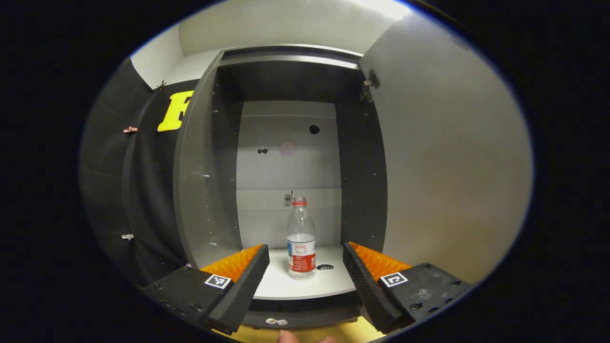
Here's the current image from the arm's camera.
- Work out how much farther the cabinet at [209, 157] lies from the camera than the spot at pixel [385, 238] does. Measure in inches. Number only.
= 2.0
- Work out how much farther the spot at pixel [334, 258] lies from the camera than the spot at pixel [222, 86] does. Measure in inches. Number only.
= 3.6
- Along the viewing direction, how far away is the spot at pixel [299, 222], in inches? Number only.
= 11.8
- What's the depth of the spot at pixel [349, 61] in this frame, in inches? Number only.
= 10.9
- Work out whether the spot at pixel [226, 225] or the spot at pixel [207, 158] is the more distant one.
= spot at pixel [226, 225]
